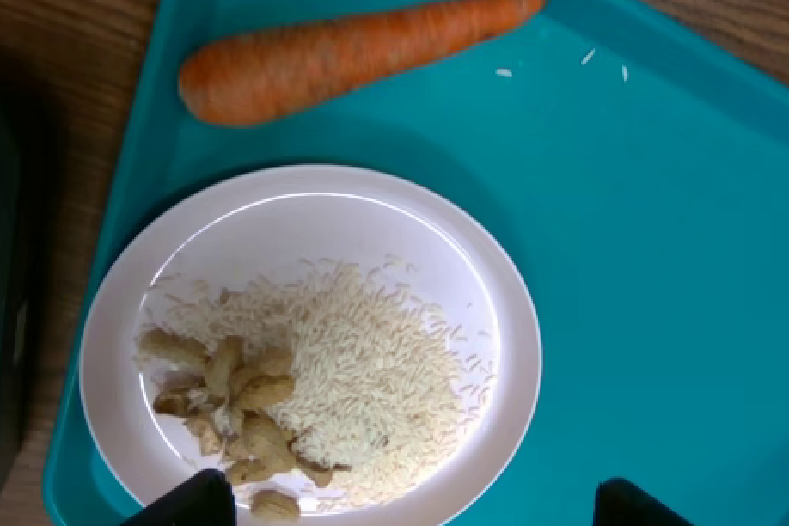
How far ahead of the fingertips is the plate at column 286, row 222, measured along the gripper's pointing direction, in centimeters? That'd be 13.3 cm.
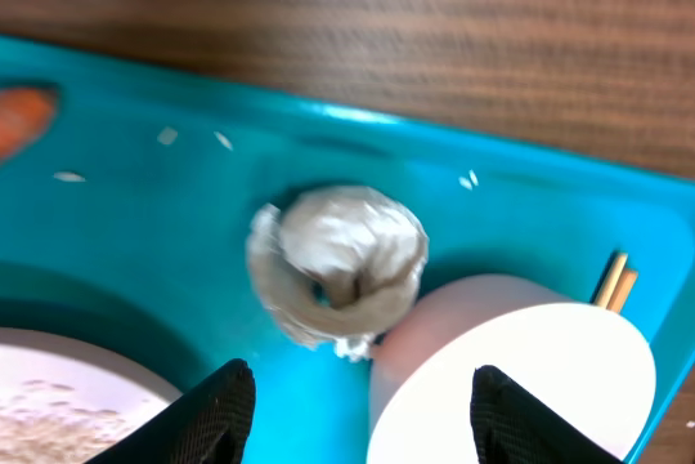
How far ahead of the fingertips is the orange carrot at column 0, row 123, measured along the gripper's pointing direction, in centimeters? That'd be 4.6 cm.
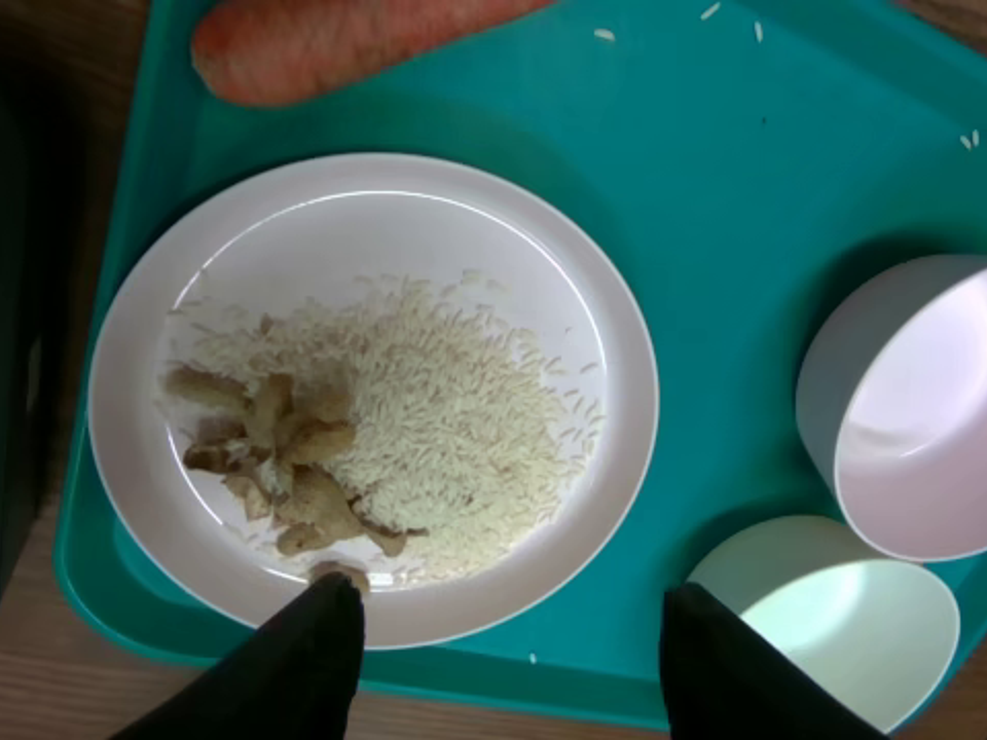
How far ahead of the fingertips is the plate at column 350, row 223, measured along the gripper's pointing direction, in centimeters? That'd be 13.9 cm.
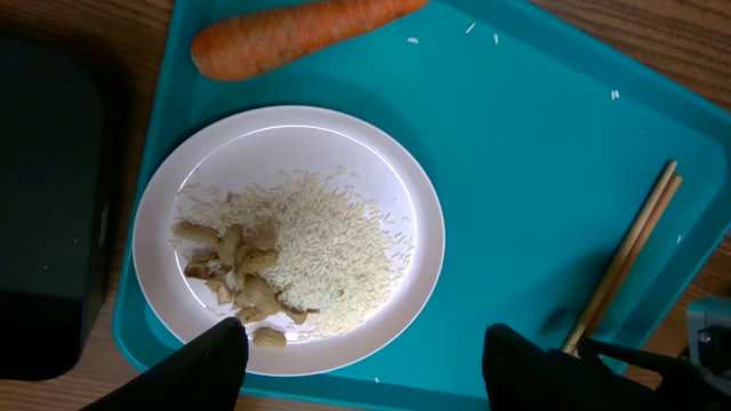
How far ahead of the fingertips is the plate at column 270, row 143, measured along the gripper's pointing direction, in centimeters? That'd be 13.8 cm.
